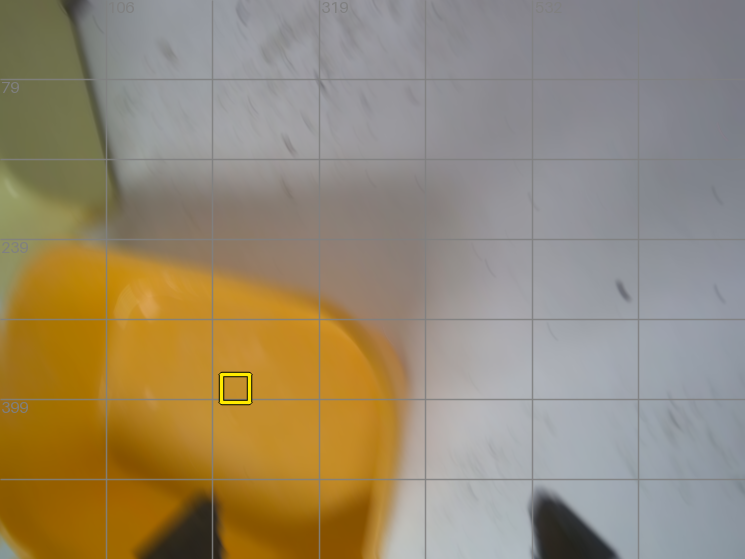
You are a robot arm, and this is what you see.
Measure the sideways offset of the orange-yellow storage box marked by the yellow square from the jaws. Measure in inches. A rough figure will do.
3 inches left

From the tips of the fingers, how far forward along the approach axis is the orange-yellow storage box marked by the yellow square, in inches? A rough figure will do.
5 inches

